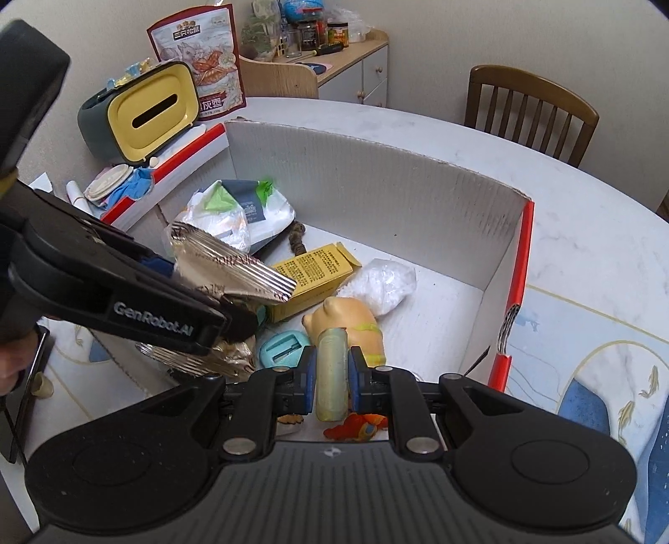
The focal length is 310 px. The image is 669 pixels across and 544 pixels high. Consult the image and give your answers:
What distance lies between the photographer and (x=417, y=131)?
42.7cm

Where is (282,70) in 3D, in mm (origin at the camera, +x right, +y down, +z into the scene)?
(-96, -404, 505)

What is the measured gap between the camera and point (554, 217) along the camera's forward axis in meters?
0.309

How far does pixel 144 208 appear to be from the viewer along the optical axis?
21.4cm

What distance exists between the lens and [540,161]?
38.4 cm

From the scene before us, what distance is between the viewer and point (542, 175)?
36.1 centimetres

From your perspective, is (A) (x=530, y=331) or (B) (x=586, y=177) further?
(B) (x=586, y=177)

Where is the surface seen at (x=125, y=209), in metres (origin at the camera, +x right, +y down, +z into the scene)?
(-0.158, -0.053, 0.198)

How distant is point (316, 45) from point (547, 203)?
765 mm

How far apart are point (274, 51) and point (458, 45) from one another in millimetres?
596

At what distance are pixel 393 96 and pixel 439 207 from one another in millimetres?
1013

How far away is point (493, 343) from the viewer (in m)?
0.139

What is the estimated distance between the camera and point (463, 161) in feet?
1.236

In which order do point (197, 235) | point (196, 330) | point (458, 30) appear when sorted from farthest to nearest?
point (458, 30)
point (197, 235)
point (196, 330)

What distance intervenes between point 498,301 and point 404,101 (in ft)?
3.544

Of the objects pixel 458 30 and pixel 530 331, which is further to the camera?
pixel 458 30

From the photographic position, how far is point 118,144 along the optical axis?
35.1 cm
